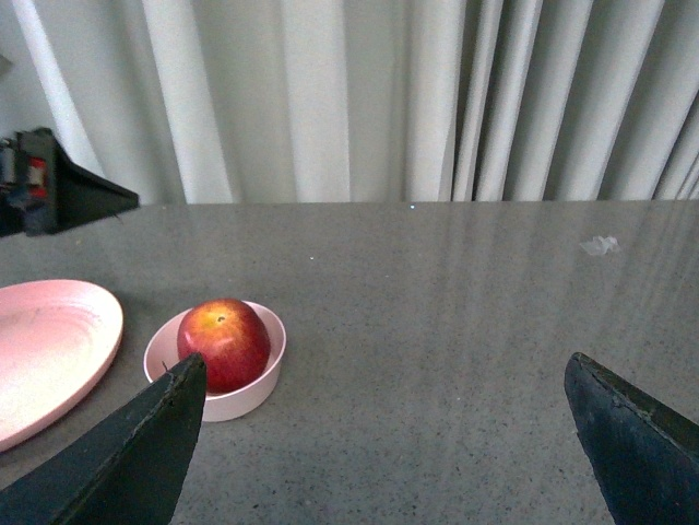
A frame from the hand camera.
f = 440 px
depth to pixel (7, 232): 29.2 cm
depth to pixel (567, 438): 34.7 cm
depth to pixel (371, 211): 70.6 cm
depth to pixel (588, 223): 66.5 cm
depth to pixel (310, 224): 66.3 cm
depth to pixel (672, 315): 47.6 cm
